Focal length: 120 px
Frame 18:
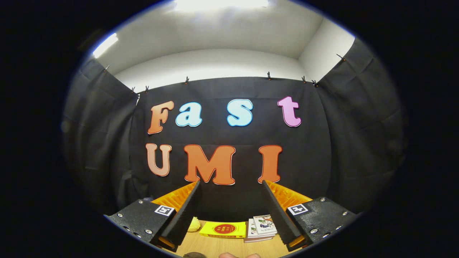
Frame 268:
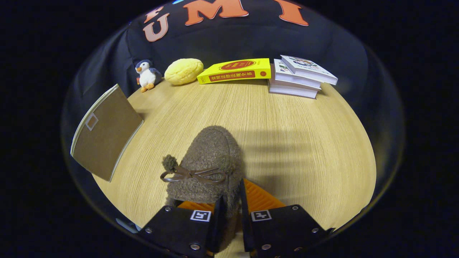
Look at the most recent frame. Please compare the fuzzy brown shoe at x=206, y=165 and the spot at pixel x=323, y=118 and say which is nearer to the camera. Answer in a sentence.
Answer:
In the depth comparison of the fuzzy brown shoe at x=206, y=165 and the spot at pixel x=323, y=118, the closer one is the fuzzy brown shoe at x=206, y=165.
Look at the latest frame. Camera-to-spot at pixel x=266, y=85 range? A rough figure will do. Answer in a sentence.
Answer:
The z-distance from the camera to the spot at pixel x=266, y=85 is 356 millimeters.
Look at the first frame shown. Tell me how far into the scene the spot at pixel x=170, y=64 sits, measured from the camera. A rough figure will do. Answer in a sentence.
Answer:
The estimated depth of the spot at pixel x=170, y=64 from the camera is 1458 millimeters.
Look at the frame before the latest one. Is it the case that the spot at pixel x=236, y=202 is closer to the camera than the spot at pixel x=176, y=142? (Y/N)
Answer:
Y
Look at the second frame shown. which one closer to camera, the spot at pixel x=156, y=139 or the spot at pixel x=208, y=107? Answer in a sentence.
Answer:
Of the spot at pixel x=156, y=139 and the spot at pixel x=208, y=107, the camera is closer to the spot at pixel x=156, y=139.
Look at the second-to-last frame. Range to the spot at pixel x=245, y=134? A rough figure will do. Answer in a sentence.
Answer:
The range from the camera to the spot at pixel x=245, y=134 is 799 millimeters.
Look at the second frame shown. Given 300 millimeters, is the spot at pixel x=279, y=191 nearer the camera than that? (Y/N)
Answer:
Y
